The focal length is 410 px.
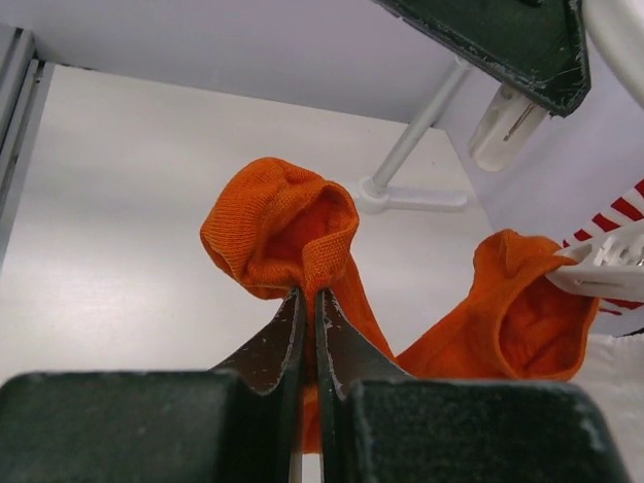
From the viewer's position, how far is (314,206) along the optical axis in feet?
0.500

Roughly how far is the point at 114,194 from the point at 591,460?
55.0 centimetres

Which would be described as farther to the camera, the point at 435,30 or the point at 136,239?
the point at 136,239

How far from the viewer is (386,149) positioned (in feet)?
2.444

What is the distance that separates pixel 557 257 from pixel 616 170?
502mm

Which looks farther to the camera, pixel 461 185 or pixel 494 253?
pixel 461 185

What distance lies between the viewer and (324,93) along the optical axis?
2.582 feet

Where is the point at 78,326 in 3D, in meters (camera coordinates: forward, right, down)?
(0.400, -0.243, 0.086)

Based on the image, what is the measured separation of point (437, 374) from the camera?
169mm

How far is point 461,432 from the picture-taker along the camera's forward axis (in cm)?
3.1

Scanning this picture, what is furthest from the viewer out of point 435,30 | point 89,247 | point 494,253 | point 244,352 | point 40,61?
point 40,61

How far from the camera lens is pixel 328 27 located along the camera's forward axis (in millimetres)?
680

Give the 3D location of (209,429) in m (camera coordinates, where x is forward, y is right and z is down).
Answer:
(0.031, -0.009, 0.015)

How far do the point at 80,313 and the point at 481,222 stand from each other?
2.045 ft

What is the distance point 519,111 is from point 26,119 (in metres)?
0.605

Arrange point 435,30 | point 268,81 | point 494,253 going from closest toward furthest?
point 435,30
point 494,253
point 268,81

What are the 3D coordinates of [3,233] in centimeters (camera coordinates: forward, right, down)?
(42.2, -33.7, -0.9)

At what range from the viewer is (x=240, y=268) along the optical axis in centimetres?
13.9

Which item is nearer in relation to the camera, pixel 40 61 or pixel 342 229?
pixel 342 229

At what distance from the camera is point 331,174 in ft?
2.149

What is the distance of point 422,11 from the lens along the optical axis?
5.32 inches

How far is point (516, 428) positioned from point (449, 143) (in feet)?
2.830

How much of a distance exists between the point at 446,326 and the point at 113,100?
0.600 m
